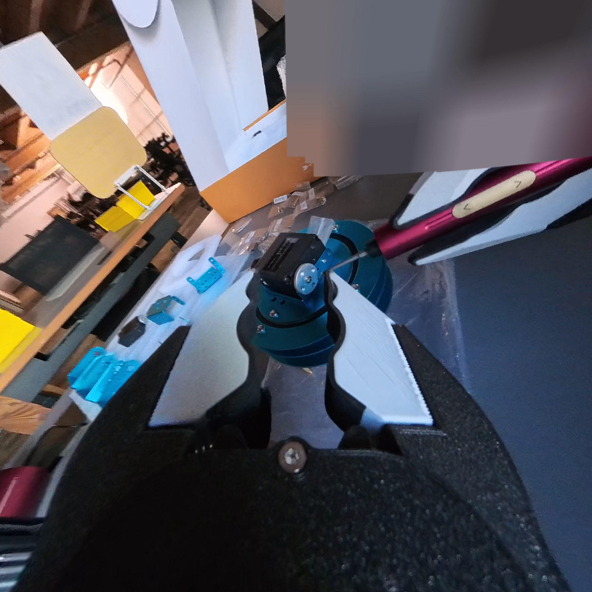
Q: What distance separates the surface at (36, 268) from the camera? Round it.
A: 1.49 m
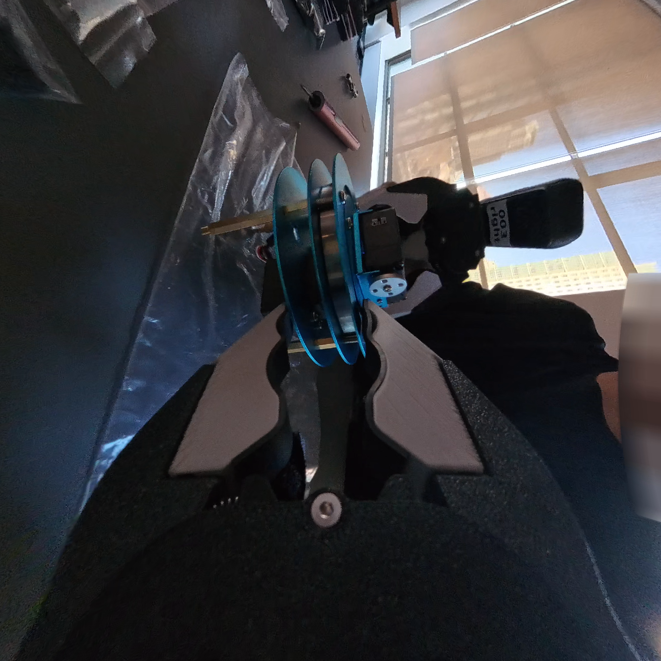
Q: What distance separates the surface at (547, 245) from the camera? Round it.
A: 0.19 m
